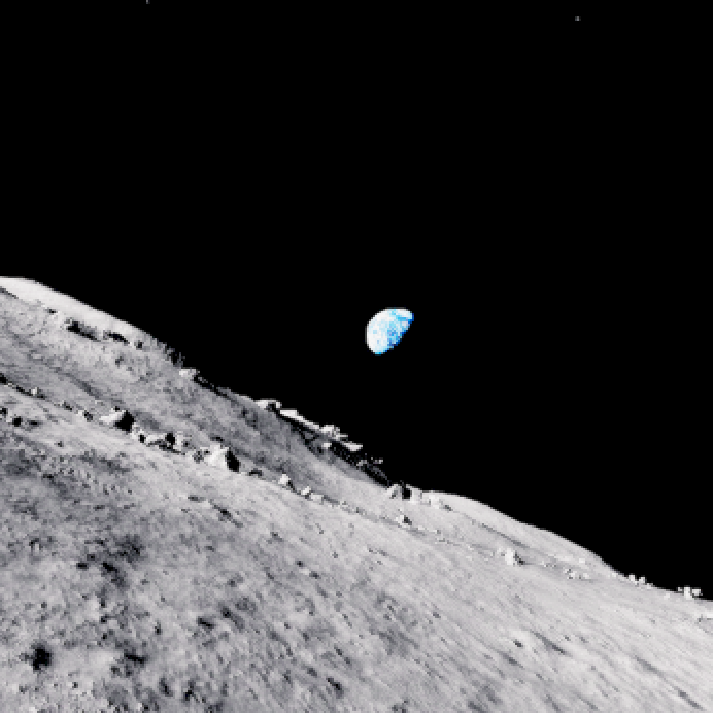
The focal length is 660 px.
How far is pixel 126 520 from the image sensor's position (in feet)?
49.7

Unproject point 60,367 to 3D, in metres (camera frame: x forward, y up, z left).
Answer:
(87.71, -1.66, 34.30)

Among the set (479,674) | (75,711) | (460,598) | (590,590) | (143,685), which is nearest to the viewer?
(75,711)

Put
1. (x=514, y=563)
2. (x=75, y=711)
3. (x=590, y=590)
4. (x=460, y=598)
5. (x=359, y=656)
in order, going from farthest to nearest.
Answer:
(x=514, y=563), (x=590, y=590), (x=460, y=598), (x=359, y=656), (x=75, y=711)

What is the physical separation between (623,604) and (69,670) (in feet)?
73.4

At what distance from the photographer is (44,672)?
716 centimetres

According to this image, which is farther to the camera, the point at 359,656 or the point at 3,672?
the point at 359,656

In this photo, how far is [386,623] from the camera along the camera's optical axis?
14.2 metres

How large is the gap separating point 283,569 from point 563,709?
273 inches

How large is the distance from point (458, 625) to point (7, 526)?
998 centimetres

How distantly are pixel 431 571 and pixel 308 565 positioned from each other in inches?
245

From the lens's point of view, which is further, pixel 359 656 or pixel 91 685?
pixel 359 656

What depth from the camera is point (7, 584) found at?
9081 mm

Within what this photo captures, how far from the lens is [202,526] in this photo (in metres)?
17.6

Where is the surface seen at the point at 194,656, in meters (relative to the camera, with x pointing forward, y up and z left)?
(8.95, -3.85, 1.94)

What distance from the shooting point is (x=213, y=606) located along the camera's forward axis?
1132 cm

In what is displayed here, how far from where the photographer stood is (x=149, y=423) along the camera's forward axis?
69259 mm

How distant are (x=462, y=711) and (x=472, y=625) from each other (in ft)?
21.3

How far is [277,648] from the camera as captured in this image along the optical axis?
1048cm

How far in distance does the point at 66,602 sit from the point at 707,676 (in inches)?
674

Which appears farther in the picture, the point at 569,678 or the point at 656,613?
the point at 656,613

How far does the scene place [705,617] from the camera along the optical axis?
952 inches

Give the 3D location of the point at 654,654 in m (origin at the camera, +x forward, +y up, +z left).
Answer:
(18.47, -9.01, -8.97)
